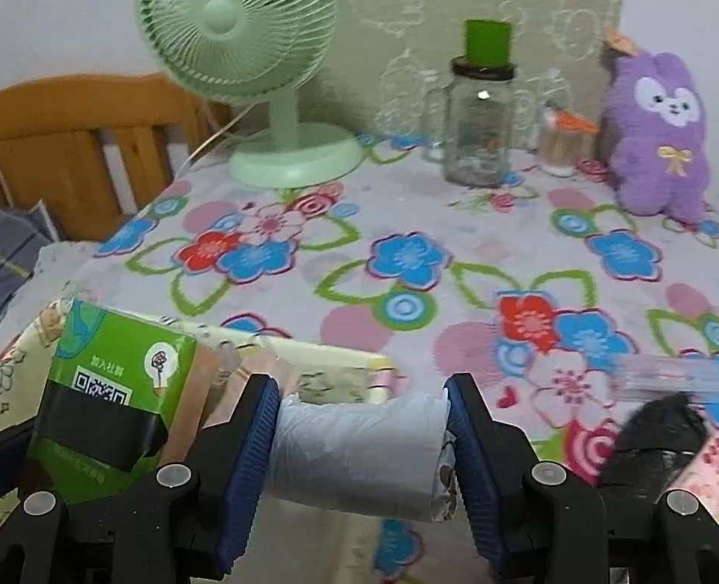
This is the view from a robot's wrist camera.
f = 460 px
How far away from the viewer does point (171, 60) sit?
[A] 4.2 cm
[B] 41.8 cm
[C] 9.0 cm
[D] 19.5 cm
[B]
Is point (374, 409) less than 18 cm out from the lens?
[A] No
[B] Yes
[B]
Is it more than 50 cm from the camera to point (293, 314)?
[A] Yes
[B] No
[B]
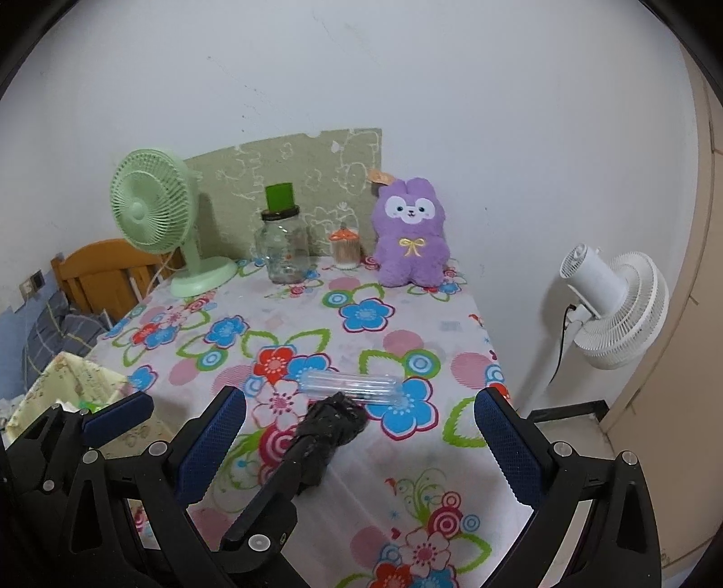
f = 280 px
How far away from the viewer does point (142, 275) sit?
[A] 280.8 cm
[B] 68.6 cm
[C] 138.8 cm
[B]
Is point (300, 242) less than 120 cm out from the lens?
[A] Yes
[B] No
[A]
Is it more than 10 cm from the camera to point (305, 470)?
[A] Yes
[B] No
[A]
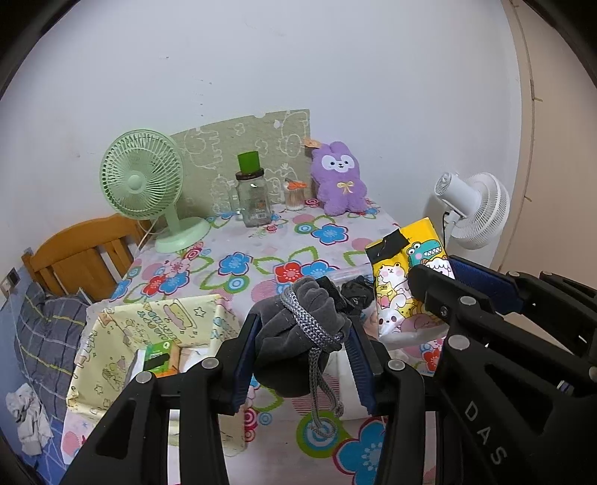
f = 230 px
How far away from the viewer does point (403, 140) sit?
[A] 90.0 cm
[B] 45.8 cm
[C] 64.2 cm
[D] 126.1 cm
[C]
Is point (393, 155) less than 30 cm out from the lens?
[A] Yes
[B] No
[B]
Is it more than 100 cm from the camera to point (187, 200)?
[A] Yes
[B] No
[B]
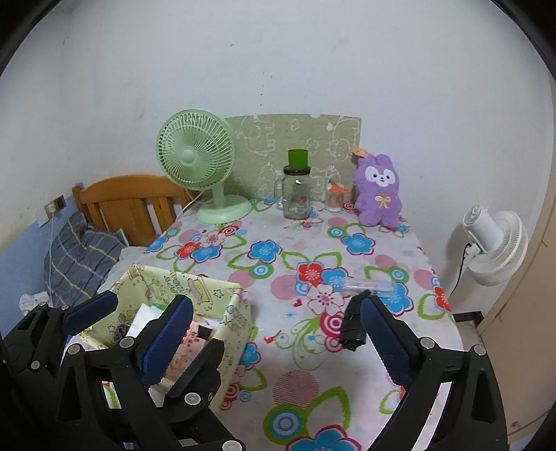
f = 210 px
How far away from the viewer does point (127, 196) sit?
[A] 49.7 cm
[B] 80.2 cm
[B]
Is point (371, 139) less than 80 cm out from the lens?
[A] Yes
[B] No
[A]
Is it more than 80 cm from the camera to point (245, 282)?
[A] Yes
[B] No
[B]
